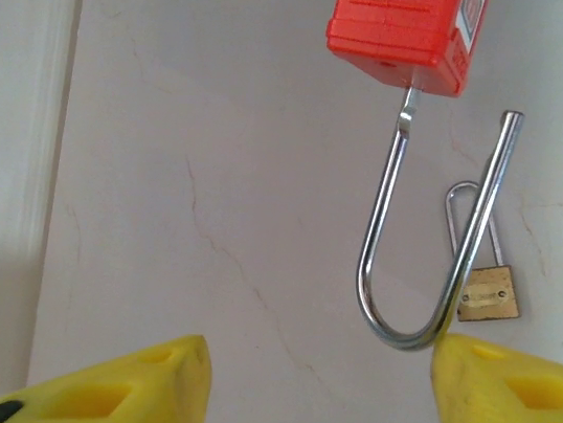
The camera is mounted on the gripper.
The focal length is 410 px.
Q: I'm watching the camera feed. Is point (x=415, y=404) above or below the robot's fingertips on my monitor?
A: In the camera image, point (x=415, y=404) is below the robot's fingertips.
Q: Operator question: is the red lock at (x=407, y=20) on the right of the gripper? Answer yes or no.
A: yes
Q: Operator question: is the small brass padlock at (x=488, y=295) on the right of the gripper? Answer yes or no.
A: yes
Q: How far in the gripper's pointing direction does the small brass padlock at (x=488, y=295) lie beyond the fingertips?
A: It's 9.5 centimeters.
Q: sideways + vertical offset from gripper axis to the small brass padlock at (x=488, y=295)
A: It's 8.4 centimeters right and 5.7 centimeters down in the gripper's frame.
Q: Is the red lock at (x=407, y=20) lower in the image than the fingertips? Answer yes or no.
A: No.
